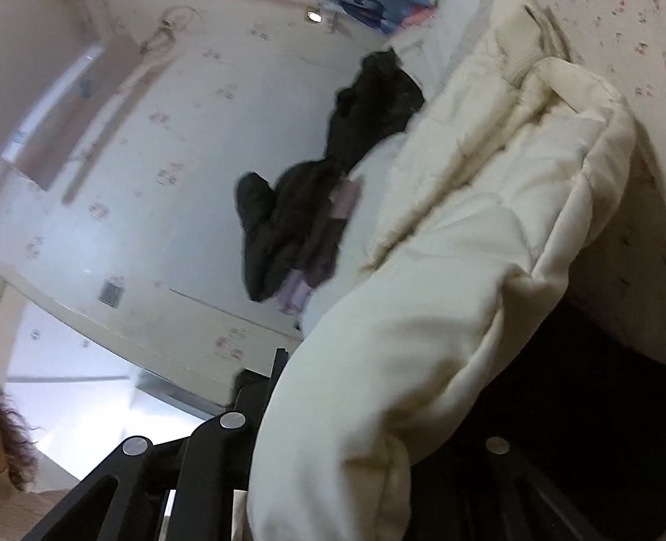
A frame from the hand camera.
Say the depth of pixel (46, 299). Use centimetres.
about 96.5 cm
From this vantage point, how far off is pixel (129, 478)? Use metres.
about 0.051 m
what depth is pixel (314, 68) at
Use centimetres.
about 146.3 cm
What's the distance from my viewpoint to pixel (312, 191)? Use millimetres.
about 803 mm
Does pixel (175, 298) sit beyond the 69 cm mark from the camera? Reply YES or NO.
YES
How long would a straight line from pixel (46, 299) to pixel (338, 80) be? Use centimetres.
about 175.7 cm
